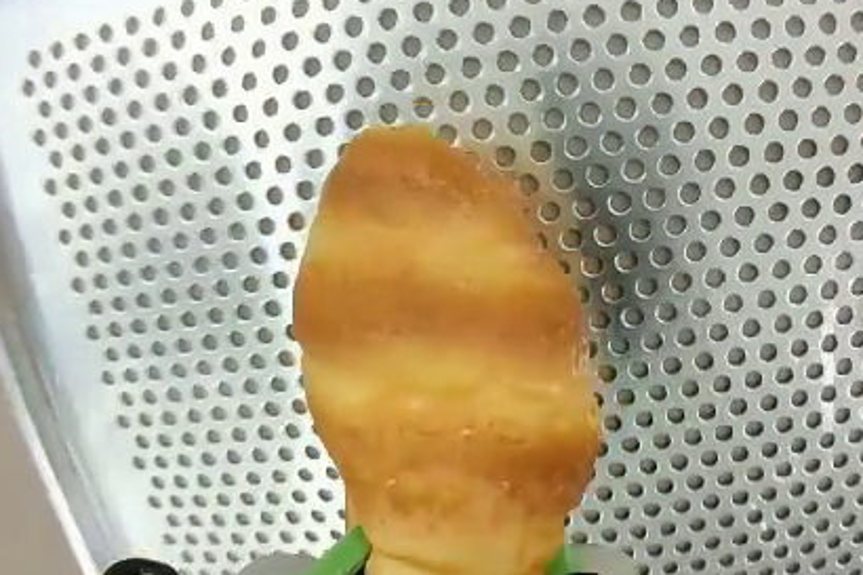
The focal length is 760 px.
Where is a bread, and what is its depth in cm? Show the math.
Position in the image: (436, 316)
Endpoints: (337, 463), (597, 421)
Size in the image = √((597 - 337)² + (463 - 421)²) = 263 px
Actual size ≈ 4.0 cm
Distance = focal length · actual size / size in the image = 760 · 4.0 / 263 = 11.6 cm
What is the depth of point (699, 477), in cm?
19.2
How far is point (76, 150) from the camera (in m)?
0.183
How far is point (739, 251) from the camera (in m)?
0.171
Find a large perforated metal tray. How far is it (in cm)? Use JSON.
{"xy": [746, 22], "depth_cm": 15.4}
